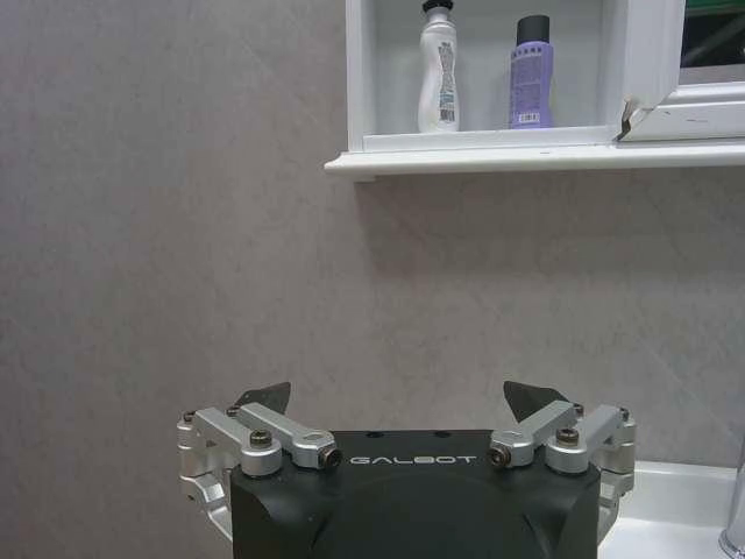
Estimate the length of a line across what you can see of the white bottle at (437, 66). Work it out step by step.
Actual size: about 3.5 cm
Opposite edges: (423, 66), (455, 66)
Apparent size = 455 - 423 = 32 px
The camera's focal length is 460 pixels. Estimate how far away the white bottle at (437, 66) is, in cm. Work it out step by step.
Depth = focal length * actual size / apparent size = 460 * 3.5 / 32 = 50.3 cm
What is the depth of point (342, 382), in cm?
64.2
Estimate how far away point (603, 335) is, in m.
0.565
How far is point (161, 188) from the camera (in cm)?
64.8
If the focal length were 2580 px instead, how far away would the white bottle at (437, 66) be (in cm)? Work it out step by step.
Depth = focal length * actual size / apparent size = 2580 * 3.5 / 32 = 282.2 cm
